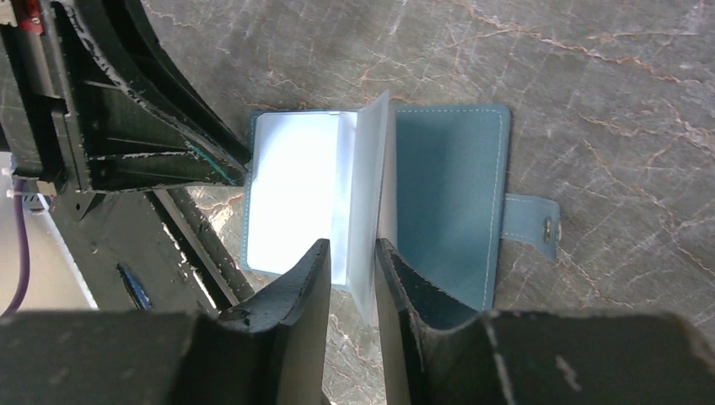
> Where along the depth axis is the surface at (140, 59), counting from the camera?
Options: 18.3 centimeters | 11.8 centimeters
18.3 centimeters
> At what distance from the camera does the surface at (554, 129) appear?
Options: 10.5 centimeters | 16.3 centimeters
16.3 centimeters
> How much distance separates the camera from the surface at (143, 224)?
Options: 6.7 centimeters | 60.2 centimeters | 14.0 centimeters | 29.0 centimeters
29.0 centimeters
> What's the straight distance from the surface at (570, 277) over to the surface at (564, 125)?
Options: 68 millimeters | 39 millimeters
68 millimeters
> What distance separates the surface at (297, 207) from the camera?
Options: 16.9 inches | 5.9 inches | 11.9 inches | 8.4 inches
8.4 inches
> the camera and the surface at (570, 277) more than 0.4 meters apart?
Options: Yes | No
No
